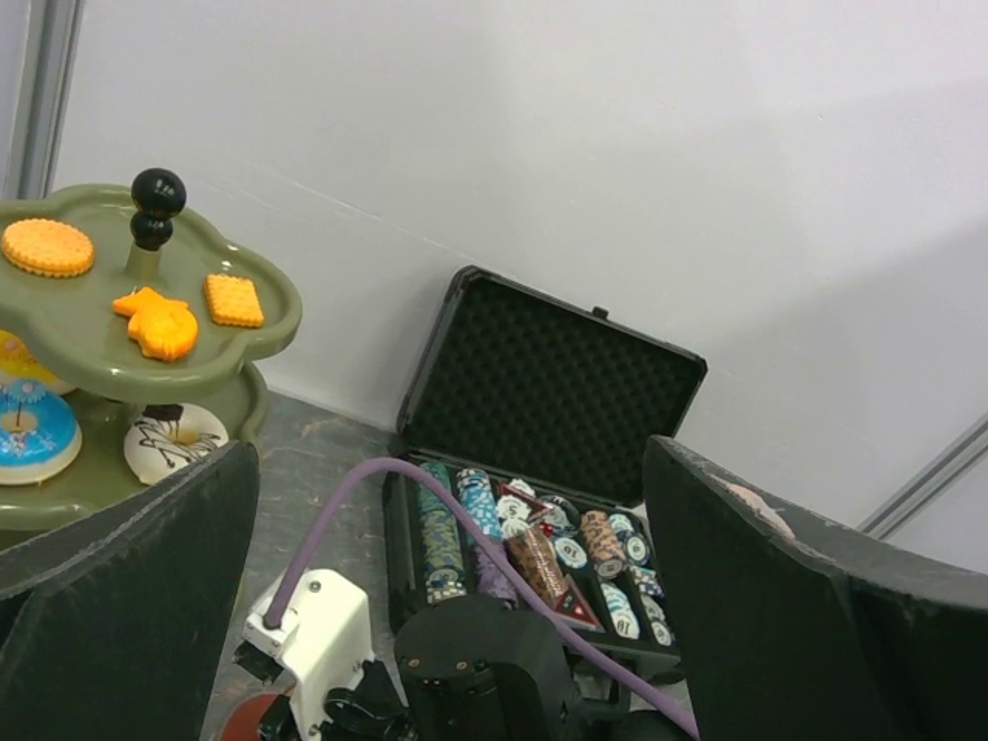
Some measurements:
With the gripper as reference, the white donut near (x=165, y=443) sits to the left.
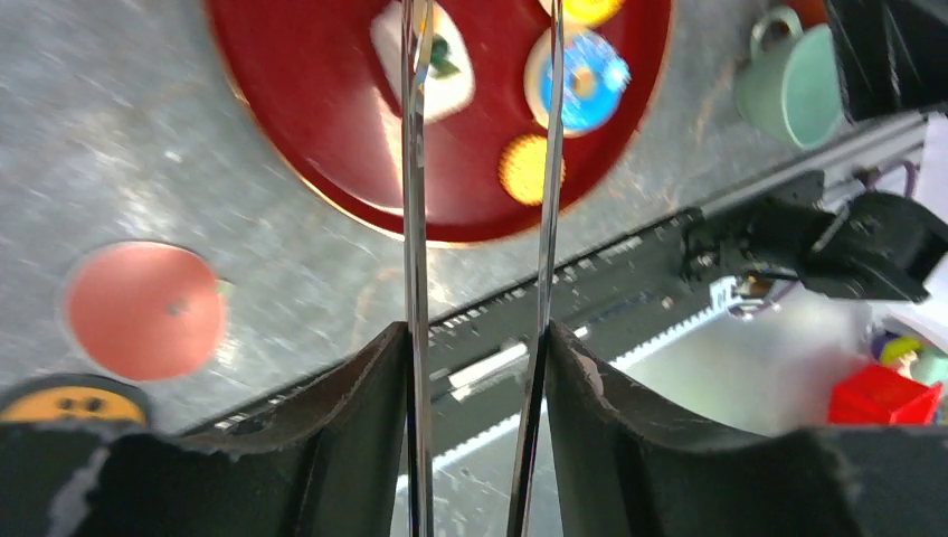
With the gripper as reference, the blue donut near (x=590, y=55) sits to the right.
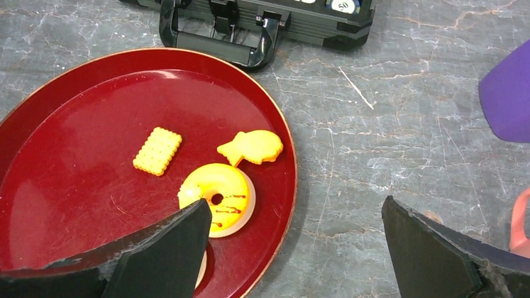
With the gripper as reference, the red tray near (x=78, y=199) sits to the left.
